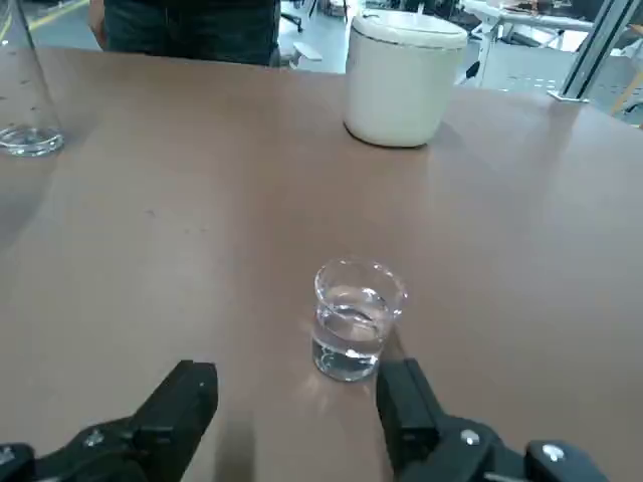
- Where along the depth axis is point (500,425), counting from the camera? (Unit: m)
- around 0.221 m
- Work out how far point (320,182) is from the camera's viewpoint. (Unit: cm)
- around 41.1 cm
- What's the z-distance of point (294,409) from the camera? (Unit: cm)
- around 21.4 cm
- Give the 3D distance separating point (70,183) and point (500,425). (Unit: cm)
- around 39.7 cm
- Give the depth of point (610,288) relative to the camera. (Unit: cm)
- around 32.9 cm
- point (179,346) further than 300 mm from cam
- no
